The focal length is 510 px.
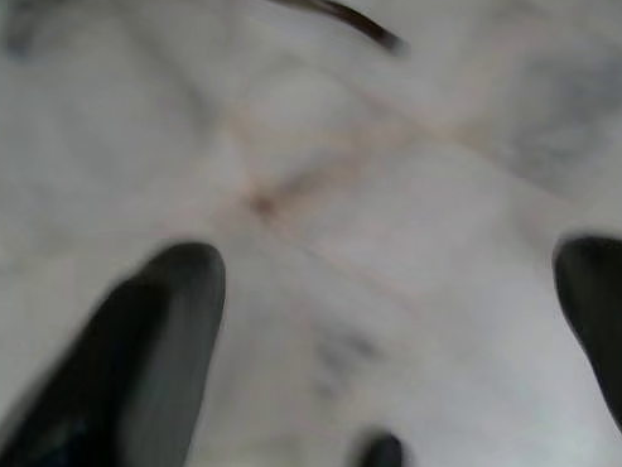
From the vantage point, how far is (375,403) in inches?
25.25

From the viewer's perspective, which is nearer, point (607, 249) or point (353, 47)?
point (607, 249)

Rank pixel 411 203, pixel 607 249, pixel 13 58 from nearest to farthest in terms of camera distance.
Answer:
1. pixel 607 249
2. pixel 411 203
3. pixel 13 58

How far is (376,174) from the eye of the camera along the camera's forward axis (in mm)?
758

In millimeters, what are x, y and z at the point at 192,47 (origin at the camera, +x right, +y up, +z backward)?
(-192, 301, -843)

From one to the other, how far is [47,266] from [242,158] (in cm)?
34.8

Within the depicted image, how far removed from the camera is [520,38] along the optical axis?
0.78 metres

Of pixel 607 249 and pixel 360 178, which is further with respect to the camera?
pixel 360 178

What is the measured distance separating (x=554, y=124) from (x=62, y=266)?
0.78 metres

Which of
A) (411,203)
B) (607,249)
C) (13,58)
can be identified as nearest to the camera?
(607,249)

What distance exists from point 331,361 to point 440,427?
0.516ft

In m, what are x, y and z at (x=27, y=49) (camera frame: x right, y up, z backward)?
(-0.481, 0.311, -0.887)

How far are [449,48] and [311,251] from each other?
386 millimetres

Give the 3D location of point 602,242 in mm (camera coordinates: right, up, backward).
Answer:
(51, -2, -88)

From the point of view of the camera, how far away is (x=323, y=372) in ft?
2.17

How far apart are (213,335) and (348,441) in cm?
59.7

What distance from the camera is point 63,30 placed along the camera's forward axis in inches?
34.86

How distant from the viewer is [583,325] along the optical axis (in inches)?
3.60

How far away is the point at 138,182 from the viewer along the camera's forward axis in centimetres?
81.0

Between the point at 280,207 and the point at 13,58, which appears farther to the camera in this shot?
the point at 13,58

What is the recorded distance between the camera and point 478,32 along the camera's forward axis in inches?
31.07

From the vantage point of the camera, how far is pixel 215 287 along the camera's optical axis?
0.09m

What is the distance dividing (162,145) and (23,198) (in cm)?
24.1
